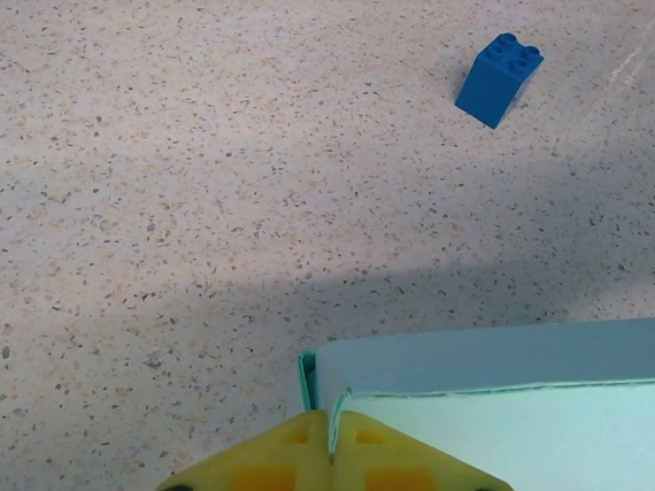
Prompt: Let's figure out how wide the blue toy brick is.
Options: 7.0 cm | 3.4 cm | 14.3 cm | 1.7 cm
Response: 3.4 cm

